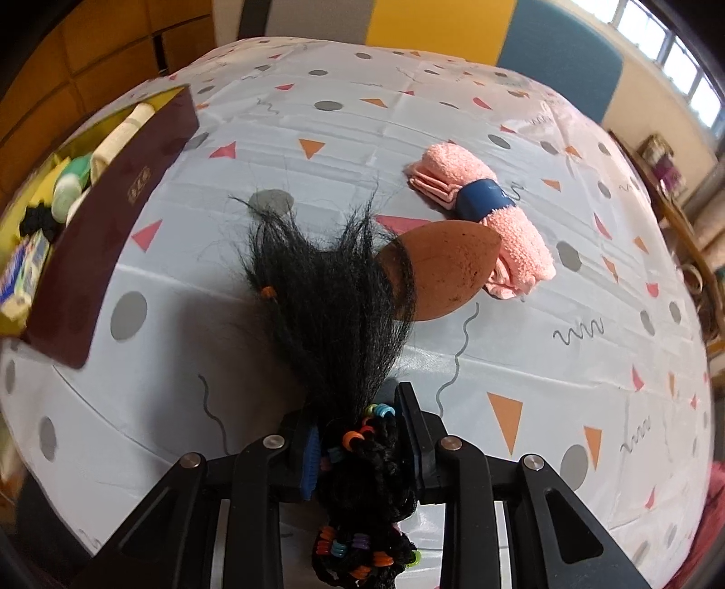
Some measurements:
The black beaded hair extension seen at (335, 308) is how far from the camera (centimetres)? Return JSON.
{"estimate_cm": 9.8}
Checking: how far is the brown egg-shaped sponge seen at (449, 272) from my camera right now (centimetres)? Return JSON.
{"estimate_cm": 11.6}
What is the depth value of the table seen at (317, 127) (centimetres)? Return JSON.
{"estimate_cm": 21.1}
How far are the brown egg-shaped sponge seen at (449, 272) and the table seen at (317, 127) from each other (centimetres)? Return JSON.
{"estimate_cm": 19.7}
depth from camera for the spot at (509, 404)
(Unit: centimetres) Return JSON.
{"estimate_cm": 13.1}
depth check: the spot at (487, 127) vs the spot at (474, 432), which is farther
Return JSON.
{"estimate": "spot at (487, 127)"}
